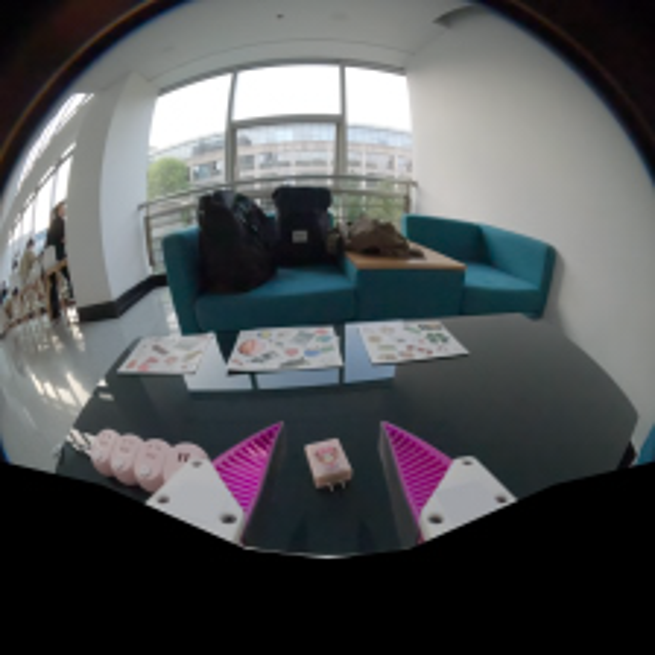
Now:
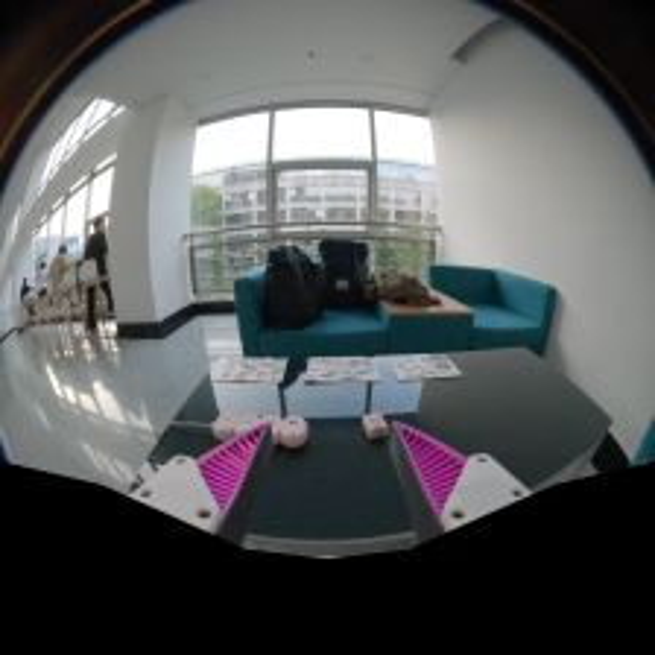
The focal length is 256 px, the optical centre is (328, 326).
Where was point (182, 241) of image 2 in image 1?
[138, 211]
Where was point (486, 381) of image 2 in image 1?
[501, 361]
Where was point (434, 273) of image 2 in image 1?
[411, 224]
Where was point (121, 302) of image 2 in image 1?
[79, 285]
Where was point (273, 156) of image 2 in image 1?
[233, 115]
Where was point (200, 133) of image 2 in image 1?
[159, 102]
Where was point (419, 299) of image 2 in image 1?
[396, 250]
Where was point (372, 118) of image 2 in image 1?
[343, 74]
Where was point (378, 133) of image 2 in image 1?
[348, 88]
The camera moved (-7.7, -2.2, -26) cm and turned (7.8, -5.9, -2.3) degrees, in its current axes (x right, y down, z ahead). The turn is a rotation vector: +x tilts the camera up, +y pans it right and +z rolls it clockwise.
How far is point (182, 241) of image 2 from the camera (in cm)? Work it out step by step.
Match in image 1: (138, 211)
Lens distortion: too large to triangulate
Estimated depth ~ 275.4 cm
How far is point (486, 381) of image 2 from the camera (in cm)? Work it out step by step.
Match in image 1: (501, 361)
Lens distortion: too large to triangulate
Estimated depth ~ 63.8 cm
